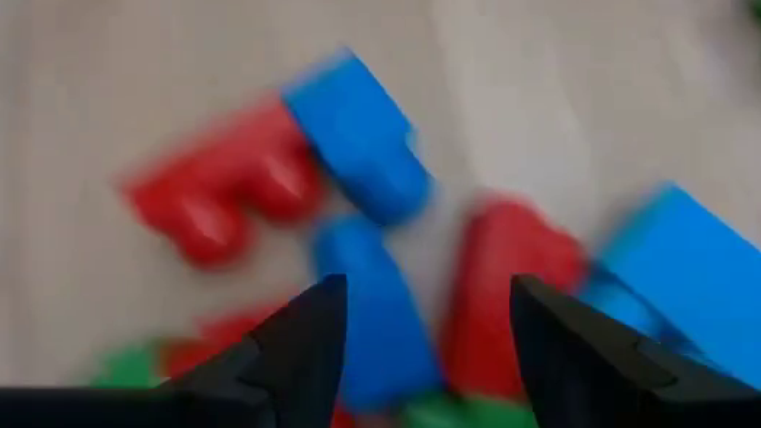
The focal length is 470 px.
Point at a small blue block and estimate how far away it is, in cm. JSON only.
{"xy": [392, 373], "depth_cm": 14.4}
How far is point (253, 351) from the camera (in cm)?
6.7
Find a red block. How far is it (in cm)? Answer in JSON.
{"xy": [512, 245], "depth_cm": 15.4}
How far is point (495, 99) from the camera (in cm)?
19.8
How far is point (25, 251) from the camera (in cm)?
18.9
